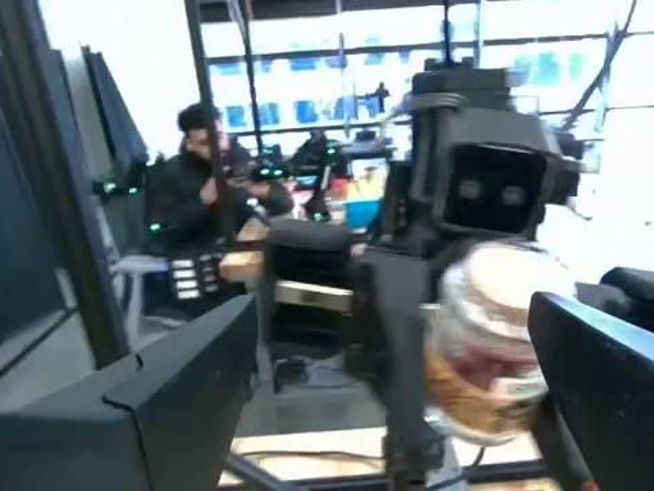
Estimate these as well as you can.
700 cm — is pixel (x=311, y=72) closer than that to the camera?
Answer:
Yes.
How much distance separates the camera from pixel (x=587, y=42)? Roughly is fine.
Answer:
336 cm.
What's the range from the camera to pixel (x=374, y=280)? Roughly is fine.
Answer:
17 cm.
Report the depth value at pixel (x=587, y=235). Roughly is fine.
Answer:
365 cm.
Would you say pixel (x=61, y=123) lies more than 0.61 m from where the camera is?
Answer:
No.
